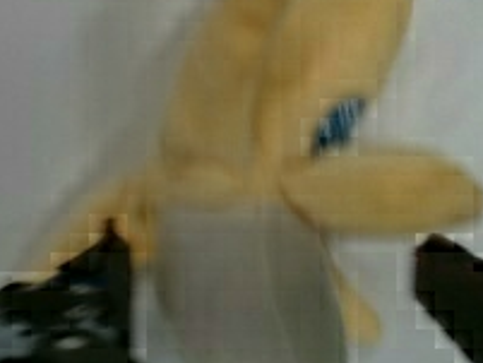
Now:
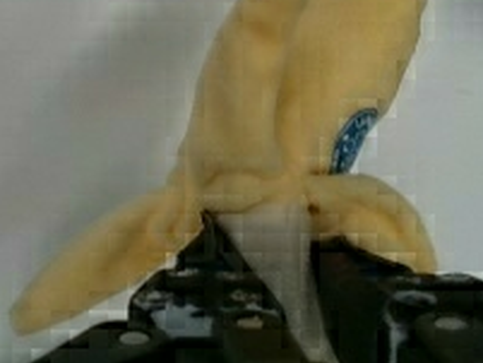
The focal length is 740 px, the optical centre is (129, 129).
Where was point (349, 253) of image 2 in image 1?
on the gripper
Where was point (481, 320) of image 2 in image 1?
on the gripper
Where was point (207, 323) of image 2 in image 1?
on the gripper
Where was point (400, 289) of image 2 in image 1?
on the gripper
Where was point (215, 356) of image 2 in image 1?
on the gripper
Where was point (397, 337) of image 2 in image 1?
on the gripper
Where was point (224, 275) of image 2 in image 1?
on the gripper
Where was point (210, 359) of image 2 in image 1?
on the gripper
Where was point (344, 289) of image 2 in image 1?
on the gripper
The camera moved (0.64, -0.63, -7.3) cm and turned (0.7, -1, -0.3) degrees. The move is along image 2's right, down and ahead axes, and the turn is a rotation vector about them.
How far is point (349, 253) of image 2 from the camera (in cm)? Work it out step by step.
Match in image 1: it moves with the camera, so can't triangulate
Estimated depth ≈ 14.6 cm
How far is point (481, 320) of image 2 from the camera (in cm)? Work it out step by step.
Match in image 1: it moves with the camera, so can't triangulate
Estimated depth ≈ 11.7 cm
